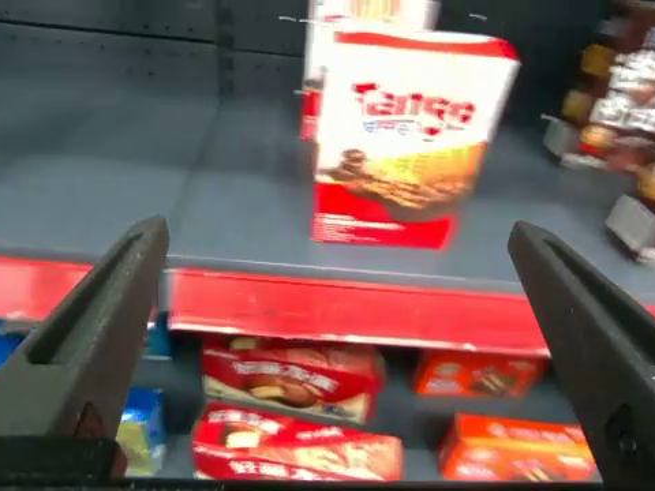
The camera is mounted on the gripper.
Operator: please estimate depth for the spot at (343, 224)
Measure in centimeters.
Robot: about 30.3 cm
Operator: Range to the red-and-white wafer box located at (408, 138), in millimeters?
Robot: about 266 mm
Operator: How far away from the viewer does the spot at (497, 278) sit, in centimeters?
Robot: about 31.2 cm
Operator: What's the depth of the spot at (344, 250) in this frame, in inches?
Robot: about 12.2 in
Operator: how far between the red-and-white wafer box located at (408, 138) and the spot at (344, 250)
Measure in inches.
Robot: about 3.4 in
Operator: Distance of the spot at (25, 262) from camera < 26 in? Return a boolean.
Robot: true
